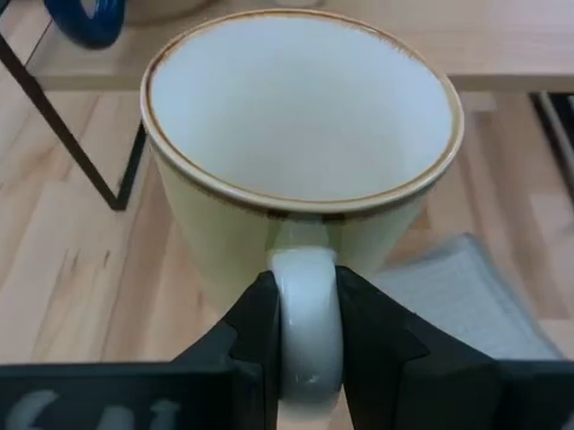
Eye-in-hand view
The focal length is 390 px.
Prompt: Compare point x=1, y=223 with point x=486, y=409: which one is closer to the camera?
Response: Point x=486, y=409.

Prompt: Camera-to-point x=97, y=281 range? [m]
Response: 0.306 m.

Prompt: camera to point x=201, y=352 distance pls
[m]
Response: 0.061 m.

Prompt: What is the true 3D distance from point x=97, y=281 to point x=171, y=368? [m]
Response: 0.309 m.

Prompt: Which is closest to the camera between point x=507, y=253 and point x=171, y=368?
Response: Point x=171, y=368.

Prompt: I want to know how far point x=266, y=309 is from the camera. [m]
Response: 0.078 m.

